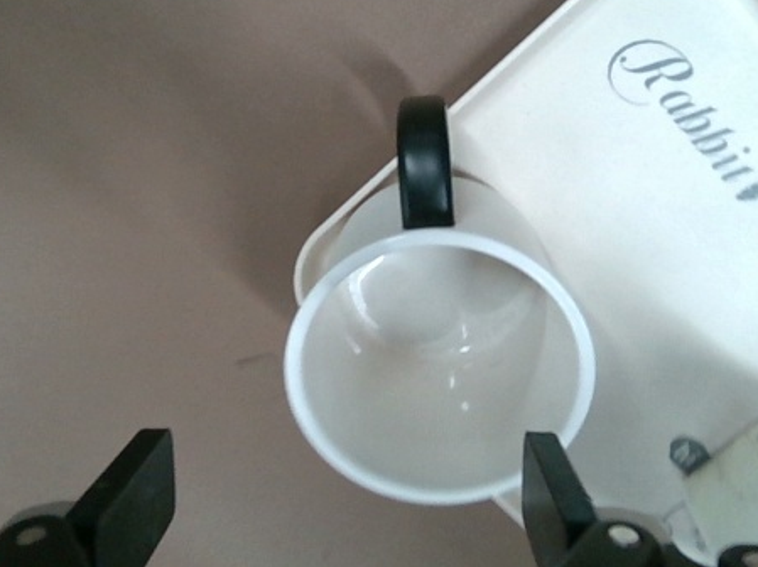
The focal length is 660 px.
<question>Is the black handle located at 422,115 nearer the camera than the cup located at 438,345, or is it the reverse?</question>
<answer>black handle</answer>
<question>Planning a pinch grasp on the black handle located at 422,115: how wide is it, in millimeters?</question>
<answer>15</answer>
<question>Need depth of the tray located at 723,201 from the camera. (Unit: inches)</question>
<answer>10.4</answer>
